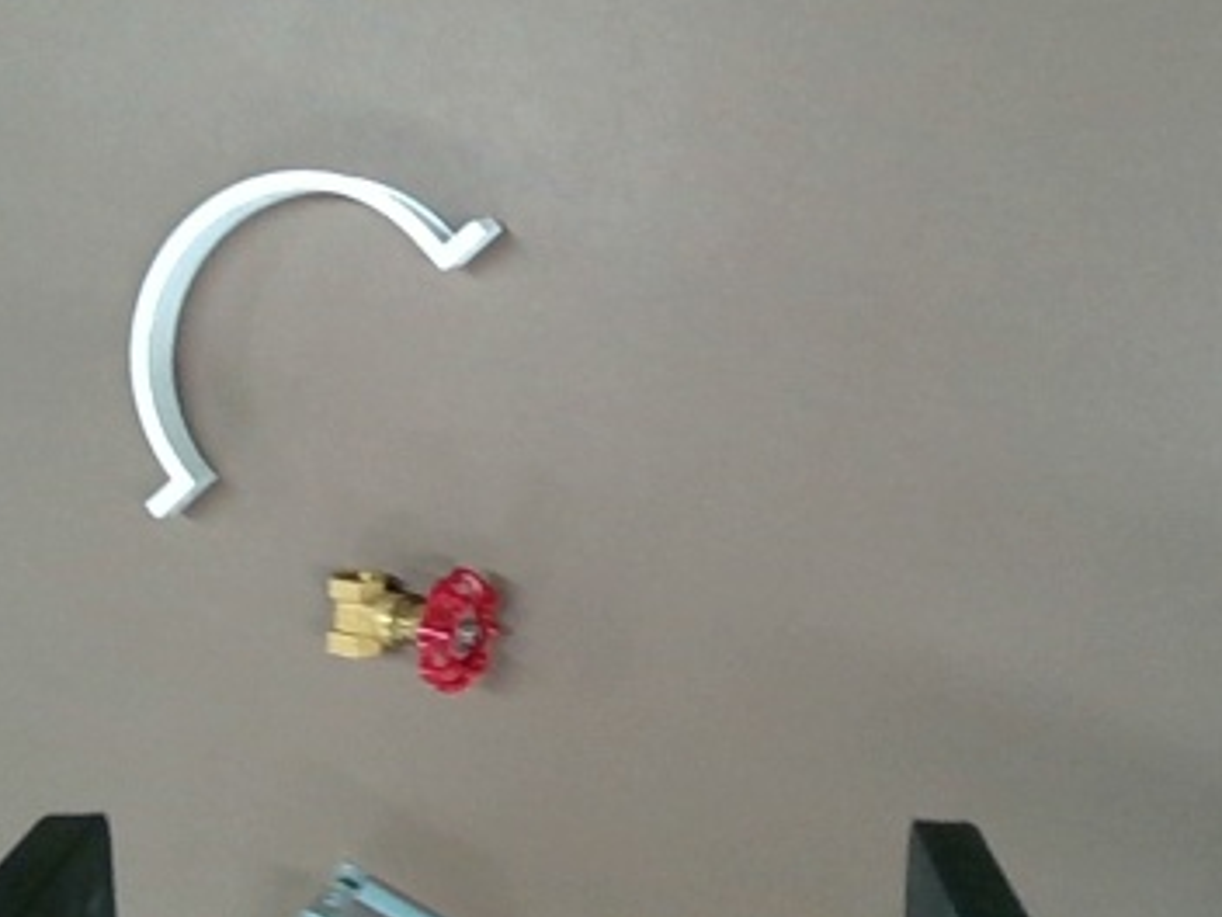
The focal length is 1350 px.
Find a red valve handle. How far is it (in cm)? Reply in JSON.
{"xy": [456, 633], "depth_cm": 55.5}
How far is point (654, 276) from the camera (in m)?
0.57
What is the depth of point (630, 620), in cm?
58.3
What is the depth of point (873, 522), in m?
0.56
